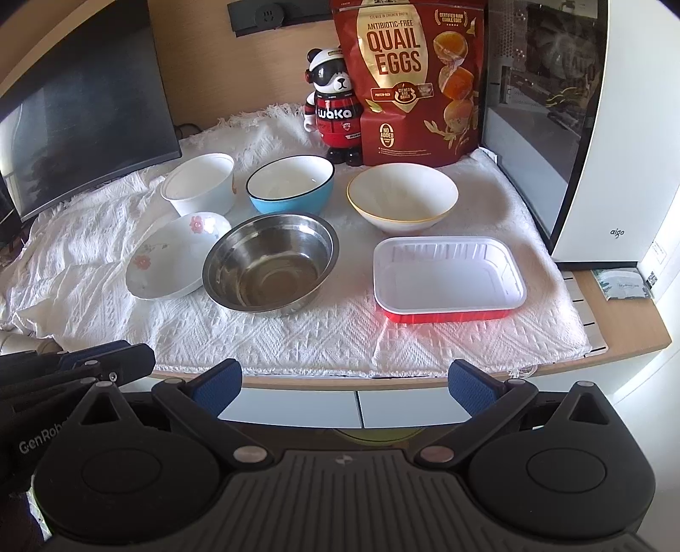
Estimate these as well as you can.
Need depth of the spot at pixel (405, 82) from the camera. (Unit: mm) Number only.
451
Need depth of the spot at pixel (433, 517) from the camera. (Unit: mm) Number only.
39
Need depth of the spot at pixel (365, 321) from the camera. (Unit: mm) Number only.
364
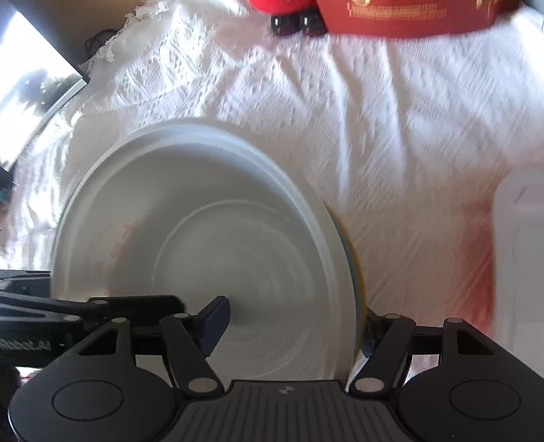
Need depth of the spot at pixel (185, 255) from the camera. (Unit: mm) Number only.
147
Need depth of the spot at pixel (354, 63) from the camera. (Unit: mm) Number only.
242
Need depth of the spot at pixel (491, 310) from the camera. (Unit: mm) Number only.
134
